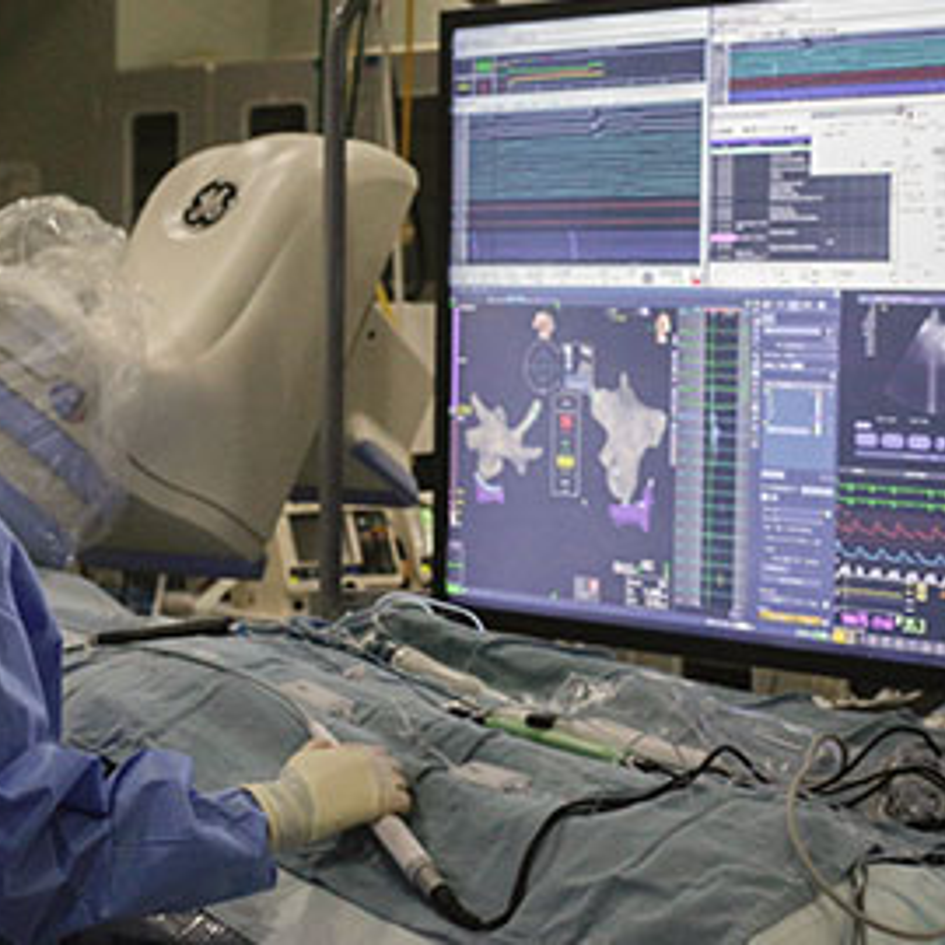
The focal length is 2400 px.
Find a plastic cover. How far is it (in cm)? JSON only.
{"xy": [47, 376], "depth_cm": 349.3}
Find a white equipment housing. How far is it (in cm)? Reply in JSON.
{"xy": [239, 341], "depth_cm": 369.2}
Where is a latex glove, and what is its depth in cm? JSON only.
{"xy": [330, 792], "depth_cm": 253.9}
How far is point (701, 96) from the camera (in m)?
2.959
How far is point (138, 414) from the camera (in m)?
3.590
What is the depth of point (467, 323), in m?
3.155
